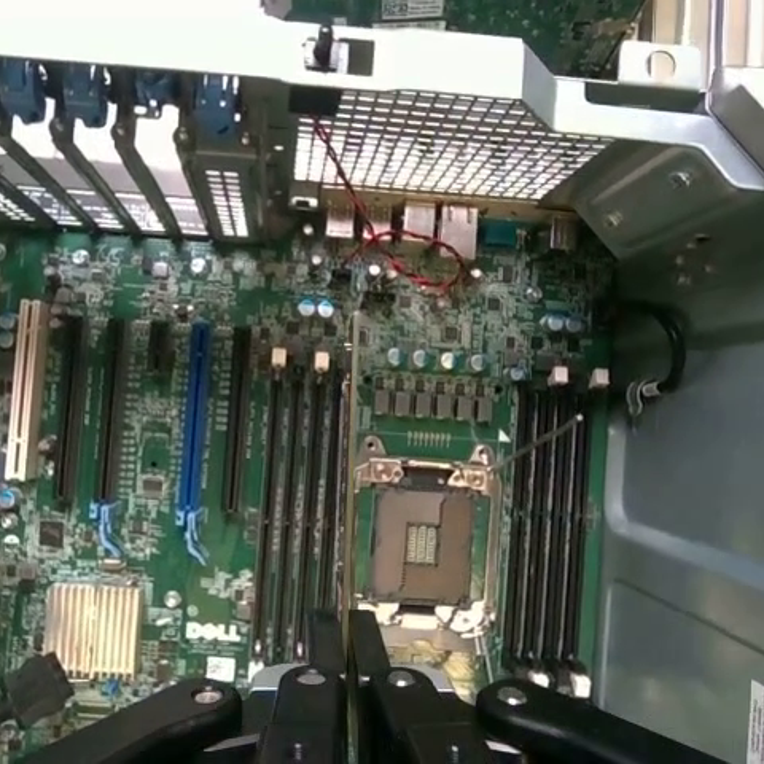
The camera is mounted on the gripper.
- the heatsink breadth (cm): 4.5
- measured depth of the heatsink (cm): 30.0
